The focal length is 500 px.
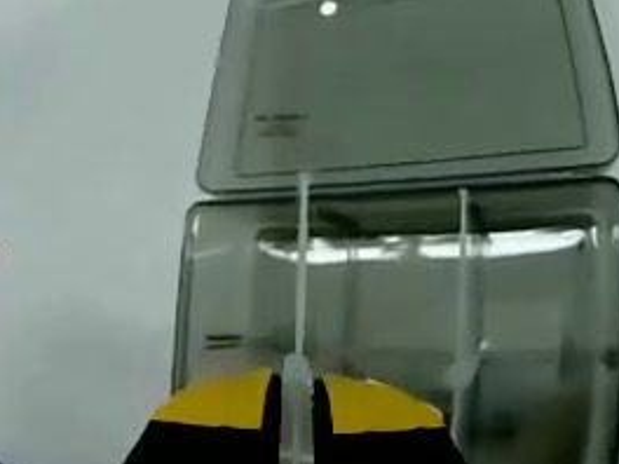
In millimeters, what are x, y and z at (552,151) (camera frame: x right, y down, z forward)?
(83, -25, 154)

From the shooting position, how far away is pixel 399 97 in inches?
7.38

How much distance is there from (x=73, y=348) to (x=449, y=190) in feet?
0.80

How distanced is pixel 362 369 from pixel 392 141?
0.09 meters

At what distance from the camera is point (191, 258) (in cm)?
19.5

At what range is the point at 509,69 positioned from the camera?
0.17m

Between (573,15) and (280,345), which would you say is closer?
(573,15)

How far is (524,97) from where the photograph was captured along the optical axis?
16.5cm

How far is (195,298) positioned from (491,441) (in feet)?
0.43

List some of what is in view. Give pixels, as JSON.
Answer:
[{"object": "sheet", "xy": [303, 258]}]

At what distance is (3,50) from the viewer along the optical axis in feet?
1.30

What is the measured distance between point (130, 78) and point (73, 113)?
0.190 ft

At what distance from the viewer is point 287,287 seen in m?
0.22

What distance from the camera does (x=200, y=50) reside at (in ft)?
0.89

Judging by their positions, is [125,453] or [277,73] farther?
[125,453]

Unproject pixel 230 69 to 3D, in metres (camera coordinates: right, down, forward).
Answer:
(-0.036, -0.075, 0.218)

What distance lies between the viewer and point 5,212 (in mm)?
339

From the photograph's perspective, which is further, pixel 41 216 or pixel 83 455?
pixel 41 216
